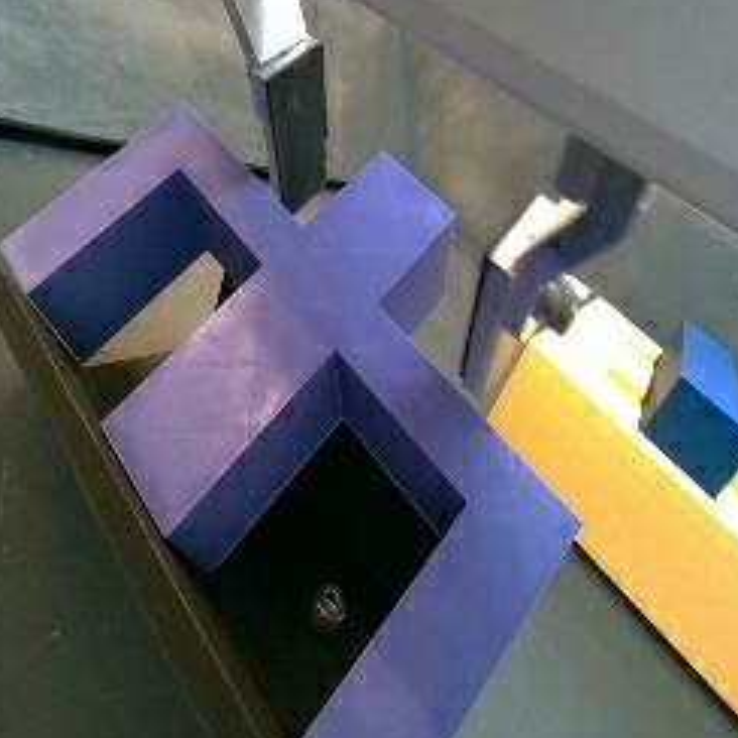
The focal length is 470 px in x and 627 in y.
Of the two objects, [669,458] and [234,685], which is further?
[669,458]

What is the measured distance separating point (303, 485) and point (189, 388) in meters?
0.065

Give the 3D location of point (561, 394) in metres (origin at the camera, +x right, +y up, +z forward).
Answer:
(0.096, -0.010, 0.237)

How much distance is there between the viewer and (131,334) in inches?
7.38

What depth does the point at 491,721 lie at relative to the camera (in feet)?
0.501

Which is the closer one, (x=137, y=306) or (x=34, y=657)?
(x=34, y=657)

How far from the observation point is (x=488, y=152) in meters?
0.540

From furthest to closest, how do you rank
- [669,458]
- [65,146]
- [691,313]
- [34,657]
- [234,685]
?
1. [691,313]
2. [65,146]
3. [669,458]
4. [34,657]
5. [234,685]

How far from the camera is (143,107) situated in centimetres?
28.7

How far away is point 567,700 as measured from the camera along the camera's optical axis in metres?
0.175

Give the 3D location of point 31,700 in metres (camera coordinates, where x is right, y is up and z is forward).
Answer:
(-0.073, -0.054, 0.099)

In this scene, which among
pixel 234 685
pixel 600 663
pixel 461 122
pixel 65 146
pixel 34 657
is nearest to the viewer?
pixel 234 685

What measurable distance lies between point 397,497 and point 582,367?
0.152 m

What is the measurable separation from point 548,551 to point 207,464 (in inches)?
3.04

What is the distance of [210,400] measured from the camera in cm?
11.5

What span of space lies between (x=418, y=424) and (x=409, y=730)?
0.048 m

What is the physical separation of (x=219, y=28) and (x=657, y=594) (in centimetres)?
38.6

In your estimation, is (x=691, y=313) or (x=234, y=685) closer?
(x=234, y=685)

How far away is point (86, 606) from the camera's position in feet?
0.380

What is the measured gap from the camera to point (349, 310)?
0.126 meters

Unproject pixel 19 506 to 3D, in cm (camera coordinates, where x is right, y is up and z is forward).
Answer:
(-9.4, -2.8, 12.3)

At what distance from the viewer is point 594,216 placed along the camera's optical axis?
9.2 cm

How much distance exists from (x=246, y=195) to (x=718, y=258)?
477 millimetres
